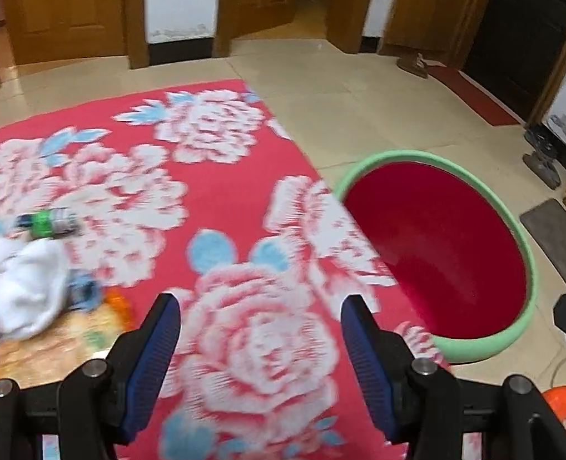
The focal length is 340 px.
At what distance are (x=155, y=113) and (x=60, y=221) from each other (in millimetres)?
175

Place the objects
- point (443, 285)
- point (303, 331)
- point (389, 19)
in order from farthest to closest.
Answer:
point (389, 19) → point (443, 285) → point (303, 331)

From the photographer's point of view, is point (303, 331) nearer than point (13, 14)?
Yes

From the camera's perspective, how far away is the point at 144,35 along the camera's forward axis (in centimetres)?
138.1

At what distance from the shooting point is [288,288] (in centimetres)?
22.6

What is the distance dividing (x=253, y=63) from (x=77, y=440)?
6.139 ft

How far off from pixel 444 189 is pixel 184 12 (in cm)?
157.0

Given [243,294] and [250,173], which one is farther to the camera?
[250,173]

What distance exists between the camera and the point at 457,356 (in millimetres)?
232

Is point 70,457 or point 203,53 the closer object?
point 70,457

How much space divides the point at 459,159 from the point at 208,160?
1.425 m

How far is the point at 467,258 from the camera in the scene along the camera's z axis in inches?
16.14

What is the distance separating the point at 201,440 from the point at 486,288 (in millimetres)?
369

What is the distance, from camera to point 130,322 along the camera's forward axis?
0.589 ft

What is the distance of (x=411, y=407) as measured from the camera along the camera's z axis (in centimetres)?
6.8

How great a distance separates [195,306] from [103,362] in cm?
13.3

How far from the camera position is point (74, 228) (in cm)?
22.2

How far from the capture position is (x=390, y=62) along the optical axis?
2.044m

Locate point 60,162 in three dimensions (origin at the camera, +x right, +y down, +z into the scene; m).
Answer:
(-0.207, -0.061, 0.265)

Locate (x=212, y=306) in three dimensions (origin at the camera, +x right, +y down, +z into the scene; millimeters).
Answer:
(-44, 48, 208)

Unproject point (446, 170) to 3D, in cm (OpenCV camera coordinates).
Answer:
(20.1, -7.0, 37.9)

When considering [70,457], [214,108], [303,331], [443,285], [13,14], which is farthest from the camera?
[13,14]

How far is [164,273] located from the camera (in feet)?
0.710
